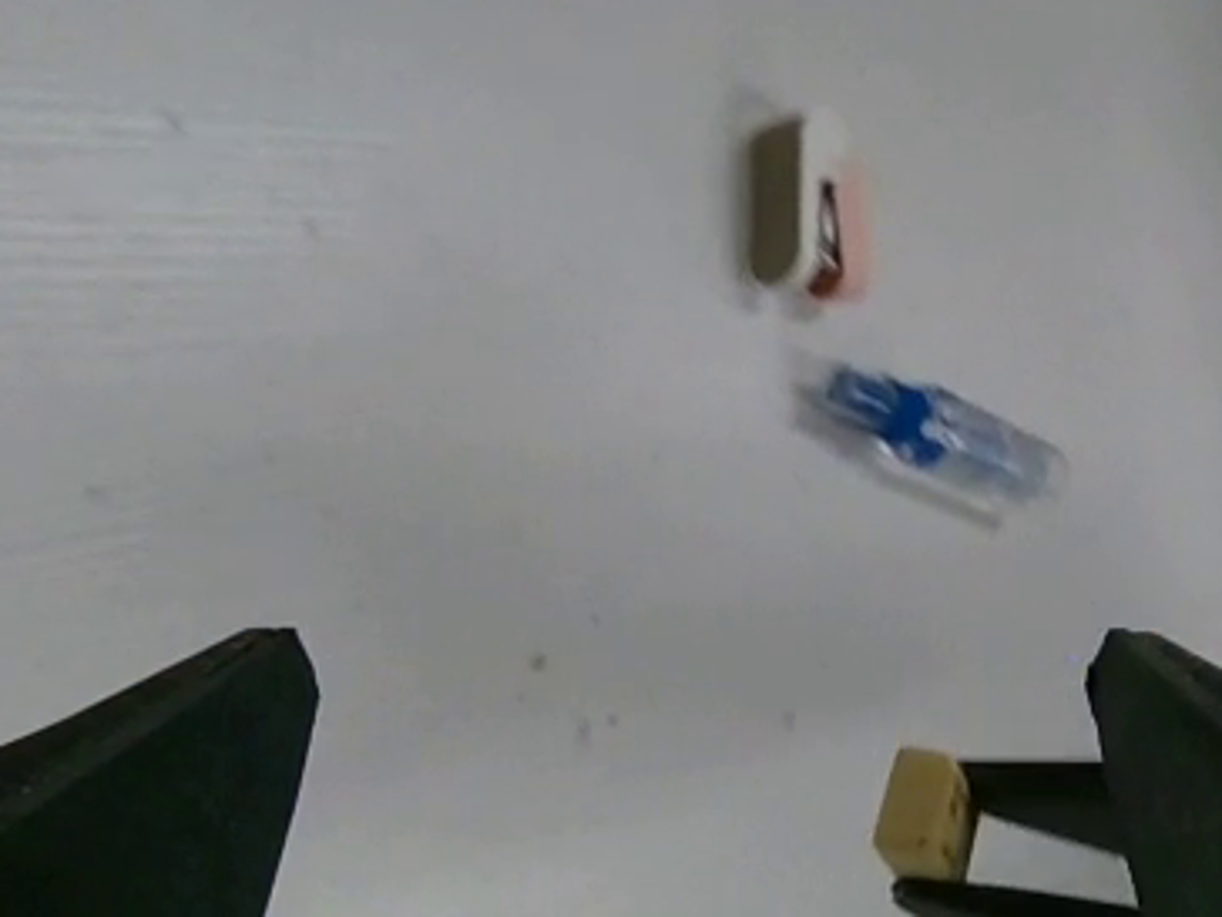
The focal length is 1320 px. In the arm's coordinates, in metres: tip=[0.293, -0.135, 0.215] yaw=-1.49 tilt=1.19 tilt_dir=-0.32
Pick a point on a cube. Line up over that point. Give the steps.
Cube: at (924, 807)
Where the gripper would land: (89, 675)
Offset right in the picture ≈ 0.108 m
Offset up in the picture ≈ -0.027 m
Picture right, in the arm's axes = (cos(yaw), sin(yaw)) = (cos(-1.49), sin(-1.49)) = (0.081, -0.997)
Picture up, in the arm's axes = (-sin(yaw), cos(yaw)) = (0.997, 0.081)
Move = offset right * picture right + offset up * picture up = 0.108 * (0.081, -0.997) + (-0.027) * (0.997, 0.081) = (-0.018, -0.110) m
Goal = tip + move = (0.293, -0.135) + (-0.018, -0.110) = (0.275, -0.245) m
Length of the move = sqrt((-0.018)^2 + (-0.110)^2) = 0.111 m
Already lined up (within 0.02 m)? 0.111 >= 0.02, so no
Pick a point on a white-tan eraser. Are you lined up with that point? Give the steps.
White-tan eraser: at (793, 209)
Where the gripper would land: (89, 675)
Offset right in the picture ≈ 0.208 m
Offset up in the picture ≈ 0.158 m
Picture right, in the arm's axes = (cos(yaw), sin(yaw)) = (cos(-1.49), sin(-1.49)) = (0.081, -0.997)
Picture up, in the arm's axes = (-sin(yaw), cos(yaw)) = (0.997, 0.081)
Move = offset right * picture right + offset up * picture up = 0.208 * (0.081, -0.997) + 0.158 * (0.997, 0.081) = (0.174, -0.195) m
Goal = tip + move = (0.293, -0.135) + (0.174, -0.195) = (0.467, -0.330) m
Length of the move = sqrt(0.174^2 + (-0.195)^2) = 0.261 m
Lined up (within 0.02 m)? 0.261 >= 0.02, so no
